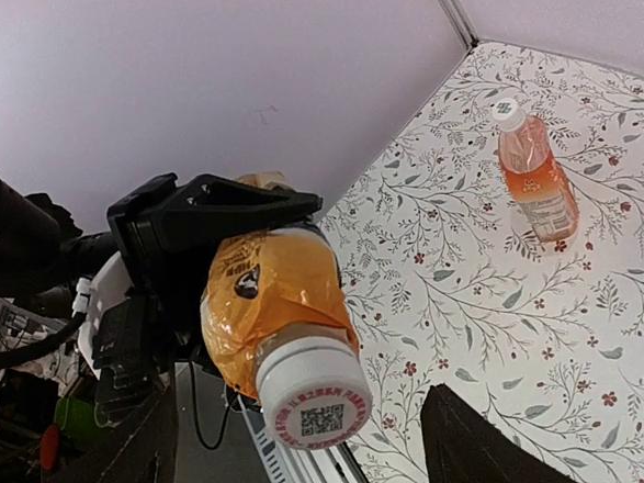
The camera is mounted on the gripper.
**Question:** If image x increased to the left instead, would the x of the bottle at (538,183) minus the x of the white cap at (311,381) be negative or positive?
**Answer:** negative

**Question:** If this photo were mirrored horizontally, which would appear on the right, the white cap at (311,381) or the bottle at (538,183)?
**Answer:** the white cap

